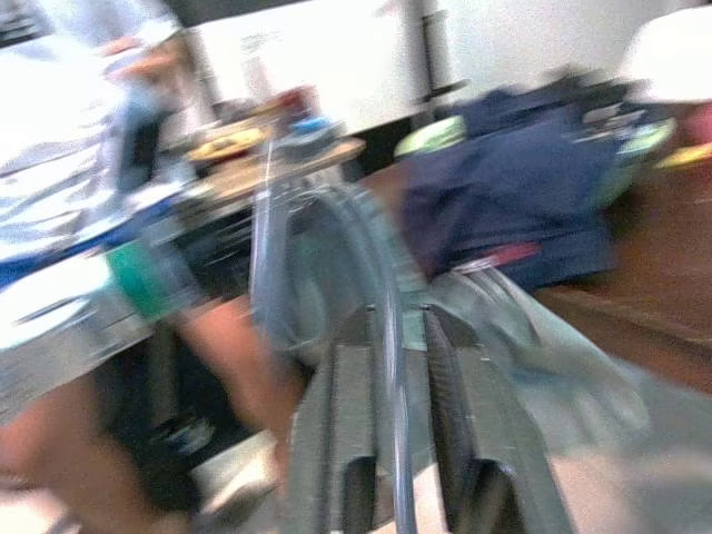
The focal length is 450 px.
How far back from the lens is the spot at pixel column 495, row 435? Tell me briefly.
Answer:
I'd estimate 68 mm.
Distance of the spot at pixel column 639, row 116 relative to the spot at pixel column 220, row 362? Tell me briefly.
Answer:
Roughly 727 mm in a straight line.
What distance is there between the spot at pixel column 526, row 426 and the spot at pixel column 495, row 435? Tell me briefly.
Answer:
My estimate is 7 mm.
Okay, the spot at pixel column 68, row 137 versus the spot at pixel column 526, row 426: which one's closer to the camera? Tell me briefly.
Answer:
That's the spot at pixel column 526, row 426.
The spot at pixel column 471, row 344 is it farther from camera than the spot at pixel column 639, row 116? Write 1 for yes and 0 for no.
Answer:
0
